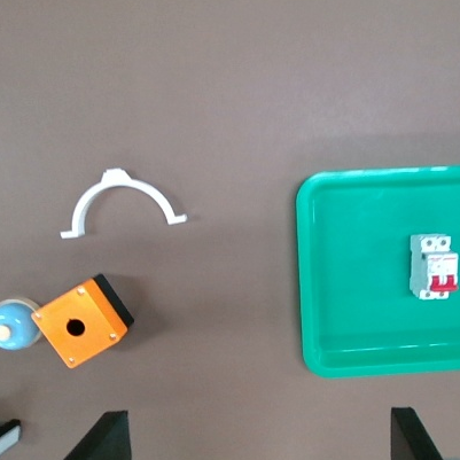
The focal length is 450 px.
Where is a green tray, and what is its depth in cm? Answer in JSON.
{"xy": [367, 327], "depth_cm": 58.8}
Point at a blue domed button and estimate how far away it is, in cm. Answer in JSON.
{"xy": [13, 330], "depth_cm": 53.1}
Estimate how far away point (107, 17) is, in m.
0.50
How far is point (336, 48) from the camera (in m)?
0.52
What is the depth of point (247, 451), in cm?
61.9
